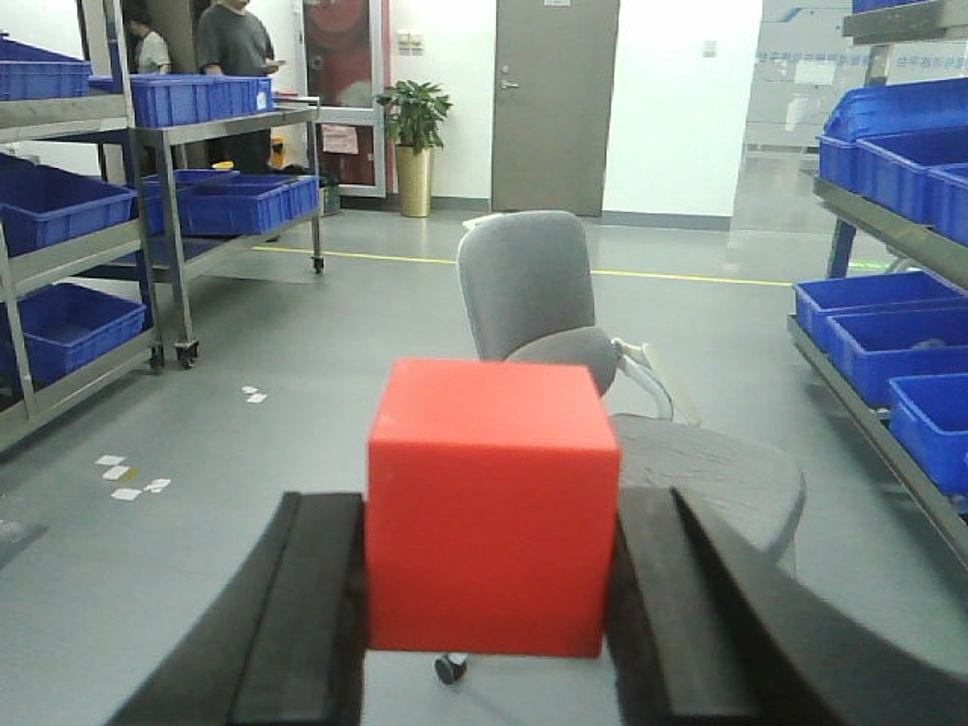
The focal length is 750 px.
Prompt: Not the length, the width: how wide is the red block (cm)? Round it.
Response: 3 centimetres.

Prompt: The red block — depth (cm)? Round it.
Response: 9 centimetres.

